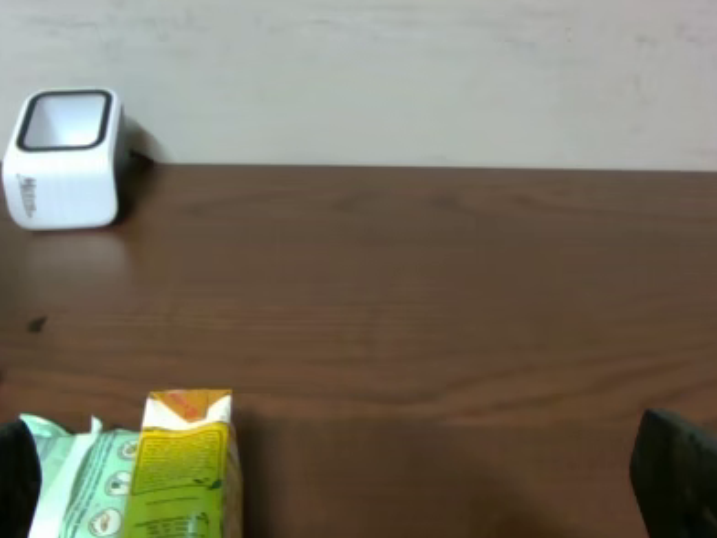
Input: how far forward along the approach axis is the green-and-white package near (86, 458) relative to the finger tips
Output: 12.4 centimetres along the approach axis.
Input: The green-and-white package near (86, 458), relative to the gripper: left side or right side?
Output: left
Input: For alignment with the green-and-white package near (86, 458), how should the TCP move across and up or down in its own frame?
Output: It's 10.4 centimetres left and 11.7 centimetres down.
